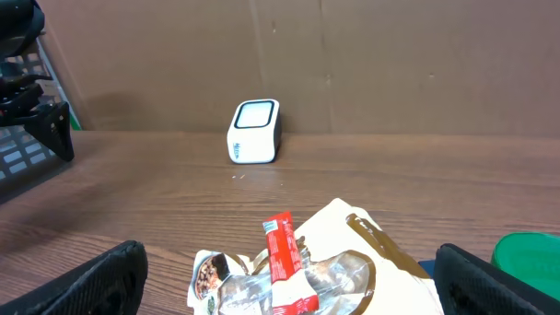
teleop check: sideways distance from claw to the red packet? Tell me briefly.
Looks like 0.4 cm left.
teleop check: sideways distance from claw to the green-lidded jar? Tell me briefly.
Looks like 17.1 cm right.
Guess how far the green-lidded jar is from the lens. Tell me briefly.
About 20.0 cm.
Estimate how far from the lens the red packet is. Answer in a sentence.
That's 24.6 cm.
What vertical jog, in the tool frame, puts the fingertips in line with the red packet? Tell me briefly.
Approximately 11.9 cm down.
